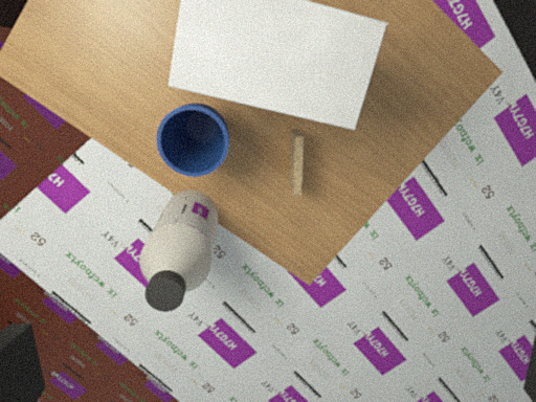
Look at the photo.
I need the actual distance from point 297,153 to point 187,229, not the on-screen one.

13.5 centimetres

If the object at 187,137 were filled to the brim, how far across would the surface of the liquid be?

5.5 centimetres

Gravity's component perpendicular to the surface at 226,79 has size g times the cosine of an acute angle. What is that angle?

0 degrees

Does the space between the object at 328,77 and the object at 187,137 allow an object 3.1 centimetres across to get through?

nope

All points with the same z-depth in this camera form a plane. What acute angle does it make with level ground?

20 degrees

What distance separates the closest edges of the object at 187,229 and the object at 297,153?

8.9 centimetres

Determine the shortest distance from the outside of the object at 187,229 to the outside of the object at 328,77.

12.4 centimetres

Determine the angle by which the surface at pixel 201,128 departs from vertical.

90 degrees

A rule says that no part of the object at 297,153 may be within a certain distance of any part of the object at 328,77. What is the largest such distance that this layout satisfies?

3.0 centimetres

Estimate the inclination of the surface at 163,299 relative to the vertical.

90 degrees

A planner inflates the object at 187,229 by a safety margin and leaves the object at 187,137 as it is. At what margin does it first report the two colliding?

4.4 centimetres

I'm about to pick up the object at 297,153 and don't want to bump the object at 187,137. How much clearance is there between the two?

6.7 centimetres

